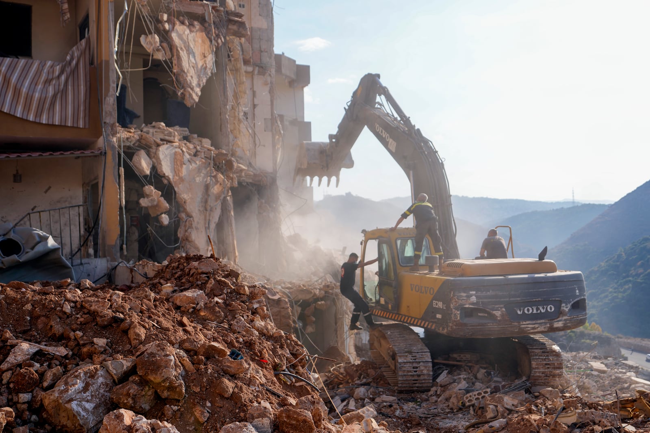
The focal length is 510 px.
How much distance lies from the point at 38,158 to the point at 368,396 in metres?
8.01

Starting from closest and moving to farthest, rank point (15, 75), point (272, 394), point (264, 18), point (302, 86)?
point (272, 394) → point (15, 75) → point (264, 18) → point (302, 86)

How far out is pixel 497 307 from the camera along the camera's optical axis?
6.84 meters

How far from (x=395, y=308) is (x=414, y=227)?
61.1 inches

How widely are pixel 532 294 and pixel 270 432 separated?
4867 millimetres

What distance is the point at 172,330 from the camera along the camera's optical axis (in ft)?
13.6

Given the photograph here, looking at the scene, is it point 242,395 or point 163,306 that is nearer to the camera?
point 242,395

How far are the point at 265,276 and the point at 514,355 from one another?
277 inches

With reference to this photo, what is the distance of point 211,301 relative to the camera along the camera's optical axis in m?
5.04

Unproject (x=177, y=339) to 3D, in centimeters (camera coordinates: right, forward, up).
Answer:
(-117, 404, -98)

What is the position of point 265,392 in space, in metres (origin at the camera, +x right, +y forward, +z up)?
(-0.45, 3.89, -1.34)

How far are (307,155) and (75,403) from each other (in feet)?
36.4

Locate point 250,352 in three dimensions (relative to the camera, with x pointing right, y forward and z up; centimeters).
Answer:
(-65, 445, -119)

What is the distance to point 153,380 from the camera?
11.0 feet

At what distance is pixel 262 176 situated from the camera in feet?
49.6

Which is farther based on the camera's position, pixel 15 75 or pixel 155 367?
pixel 15 75

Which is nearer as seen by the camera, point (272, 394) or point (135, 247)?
point (272, 394)

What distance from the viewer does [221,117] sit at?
41.3 feet

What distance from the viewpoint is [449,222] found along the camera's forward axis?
9.21 m

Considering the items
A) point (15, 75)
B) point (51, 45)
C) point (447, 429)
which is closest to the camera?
point (447, 429)

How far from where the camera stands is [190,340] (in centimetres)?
395

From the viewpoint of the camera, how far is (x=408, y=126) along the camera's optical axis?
10.1 meters

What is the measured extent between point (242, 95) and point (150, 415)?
12.0 m
